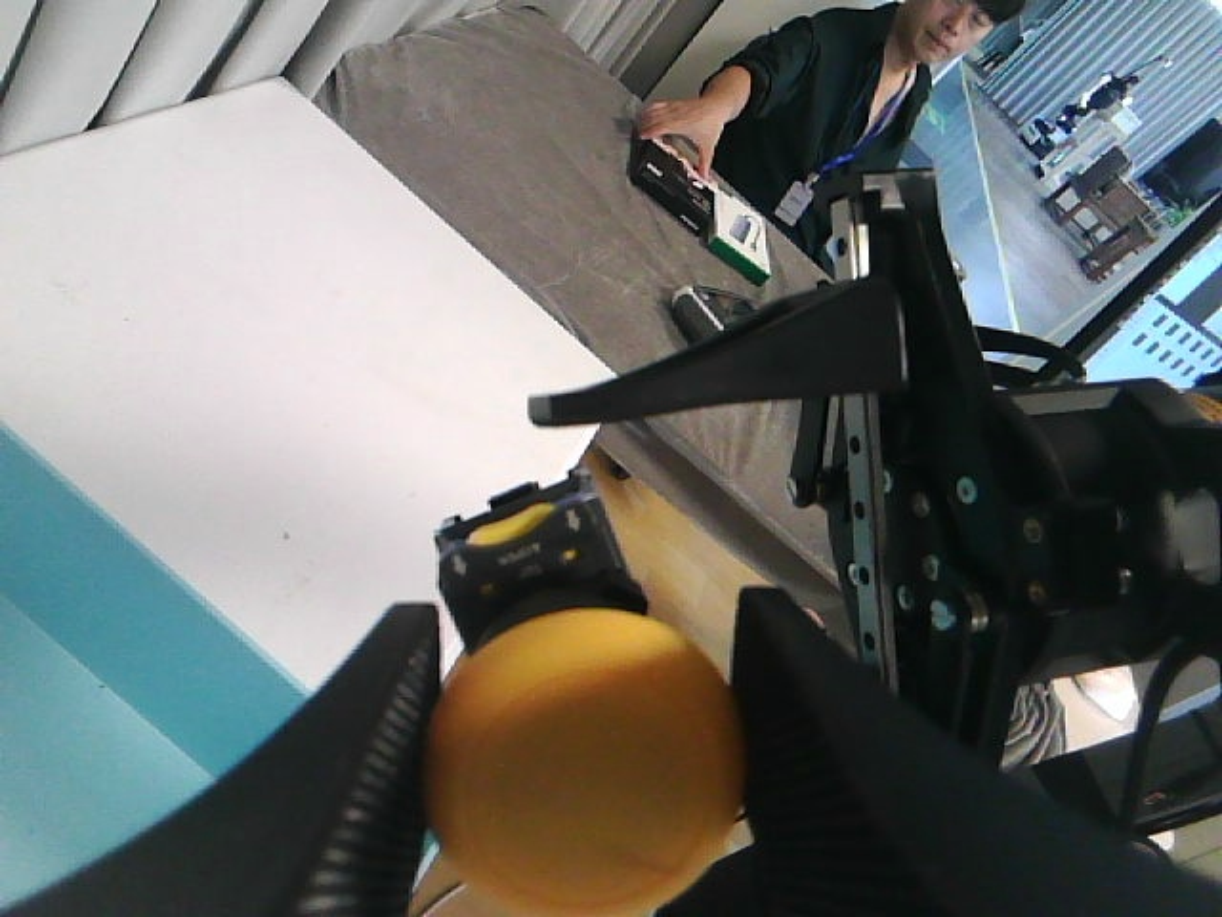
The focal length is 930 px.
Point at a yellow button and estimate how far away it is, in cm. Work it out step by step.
Location: (527, 520)
Opposite edges: (469, 544), (553, 510)
Size in pixels = √((553 − 469)² + (544 − 510)²) = 91 px
Real size ≈ 1.3 cm
Depth = focal length × real size ÷ size in pixels = 930 × 1.3 ÷ 91 = 13.3 cm
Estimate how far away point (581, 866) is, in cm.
9.9
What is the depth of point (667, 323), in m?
1.21
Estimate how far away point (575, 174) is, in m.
1.31
